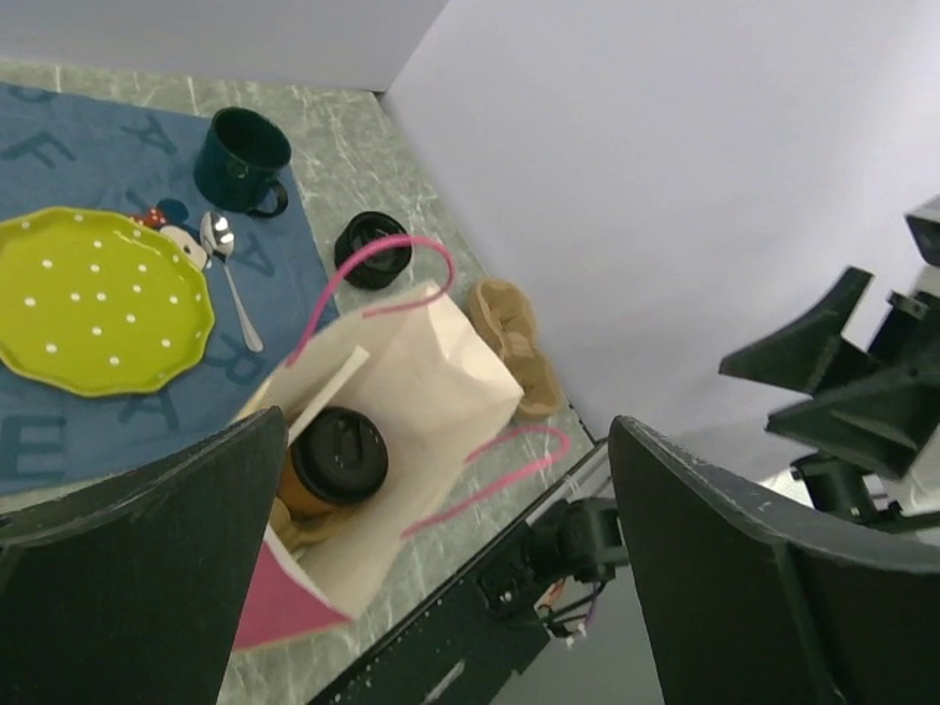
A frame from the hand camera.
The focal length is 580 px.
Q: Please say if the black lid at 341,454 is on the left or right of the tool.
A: Left.
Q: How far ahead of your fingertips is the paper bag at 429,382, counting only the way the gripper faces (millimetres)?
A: 202 mm.
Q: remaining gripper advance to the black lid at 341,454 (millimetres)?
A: 162 mm.
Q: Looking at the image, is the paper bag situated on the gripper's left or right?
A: Left.
